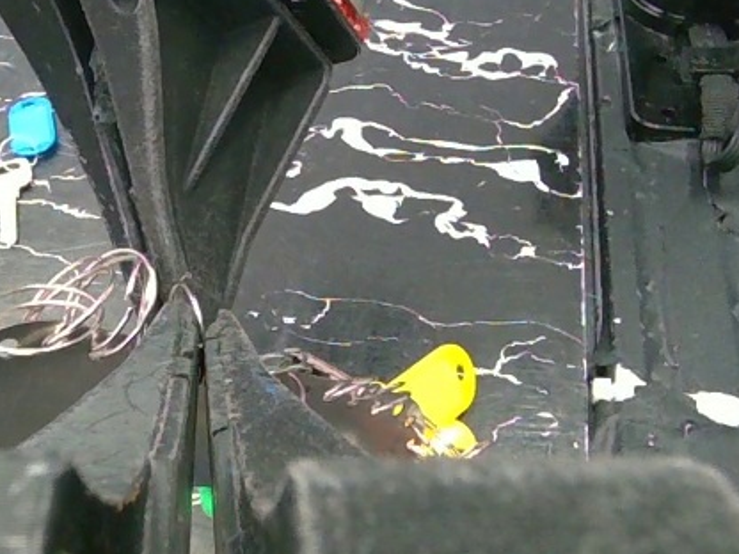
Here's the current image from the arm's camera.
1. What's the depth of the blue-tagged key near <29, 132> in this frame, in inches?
13.5 in
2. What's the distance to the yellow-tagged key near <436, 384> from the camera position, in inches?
10.0 in
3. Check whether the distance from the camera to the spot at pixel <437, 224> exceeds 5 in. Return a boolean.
true
